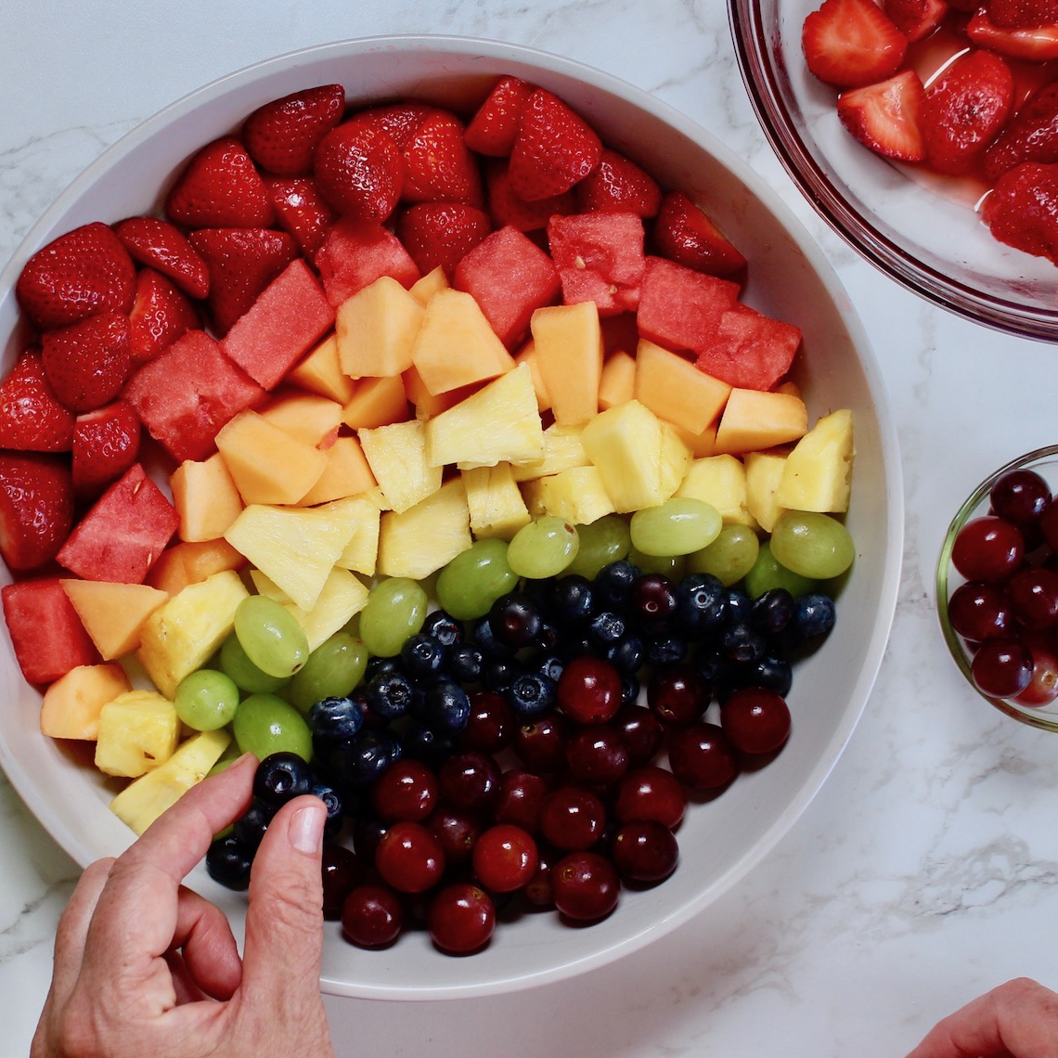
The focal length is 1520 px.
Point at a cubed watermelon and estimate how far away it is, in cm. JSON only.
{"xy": [189, 395], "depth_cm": 49.7}
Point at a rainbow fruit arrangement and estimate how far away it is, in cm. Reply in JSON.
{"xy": [413, 479], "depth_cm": 50.0}
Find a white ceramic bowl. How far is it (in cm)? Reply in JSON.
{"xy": [770, 292], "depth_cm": 50.4}
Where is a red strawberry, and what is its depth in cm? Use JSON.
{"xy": [1052, 127], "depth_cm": 44.8}
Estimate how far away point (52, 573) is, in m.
0.511
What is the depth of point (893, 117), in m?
0.456
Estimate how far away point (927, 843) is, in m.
0.531
